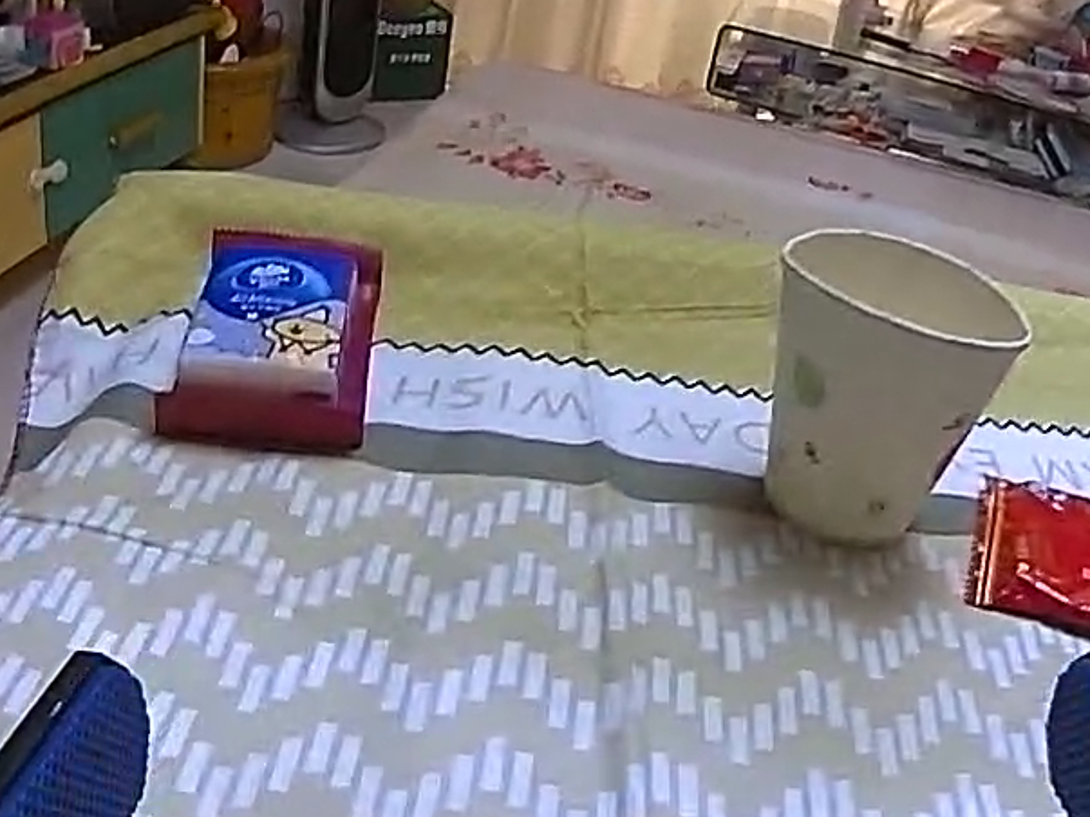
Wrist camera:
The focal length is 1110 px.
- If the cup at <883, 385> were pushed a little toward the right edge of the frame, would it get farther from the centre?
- Yes.
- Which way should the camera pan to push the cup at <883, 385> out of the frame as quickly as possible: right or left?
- Left.
